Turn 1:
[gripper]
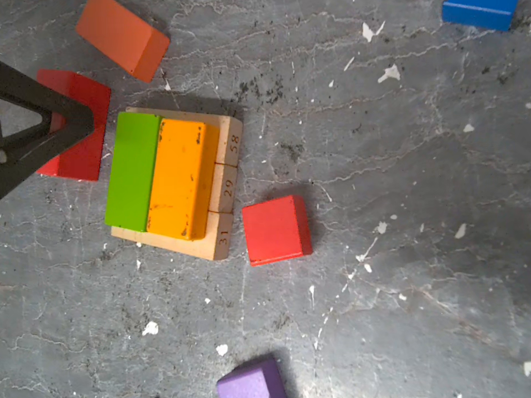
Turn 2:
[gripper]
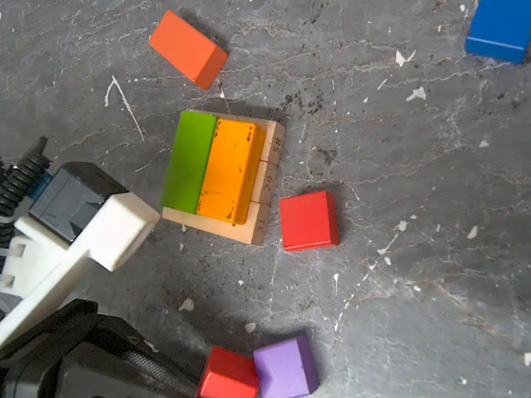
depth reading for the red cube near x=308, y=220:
217 mm.
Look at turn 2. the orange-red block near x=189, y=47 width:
30 mm.
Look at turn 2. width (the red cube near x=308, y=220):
33 mm.
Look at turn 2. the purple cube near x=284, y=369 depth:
211 mm.
